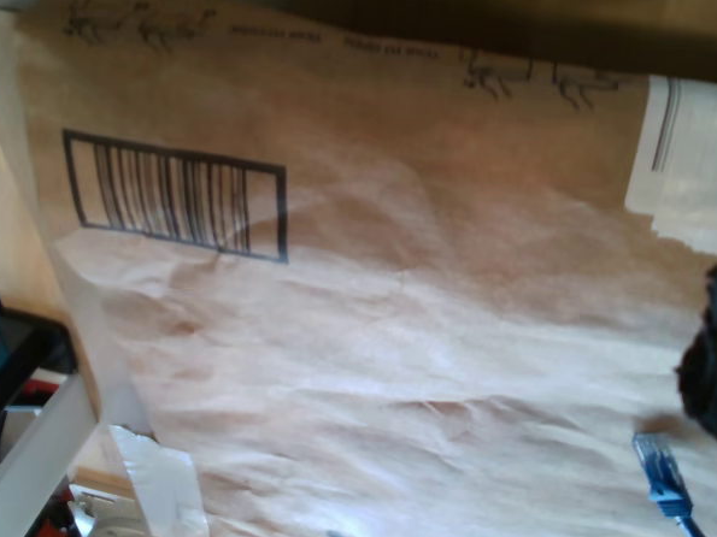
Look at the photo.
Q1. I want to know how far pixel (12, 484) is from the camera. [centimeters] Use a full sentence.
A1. The z-distance from the camera to pixel (12, 484) is 44.8 centimetres.

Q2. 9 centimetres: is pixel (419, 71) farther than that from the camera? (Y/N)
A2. Y

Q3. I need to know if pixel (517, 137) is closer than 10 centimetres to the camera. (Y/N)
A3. N

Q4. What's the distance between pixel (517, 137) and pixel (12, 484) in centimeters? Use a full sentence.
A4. Going straight from pixel (517, 137) to pixel (12, 484) covers 39.2 centimetres.

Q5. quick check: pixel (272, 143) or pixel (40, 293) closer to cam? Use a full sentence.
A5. In this photo, of pixel (272, 143) and pixel (40, 293), the one closer to the camera is pixel (272, 143).

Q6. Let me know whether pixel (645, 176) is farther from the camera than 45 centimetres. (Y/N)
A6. N

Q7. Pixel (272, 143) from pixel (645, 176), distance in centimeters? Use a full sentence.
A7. The direct distance between pixel (272, 143) and pixel (645, 176) works out to 10.4 centimetres.

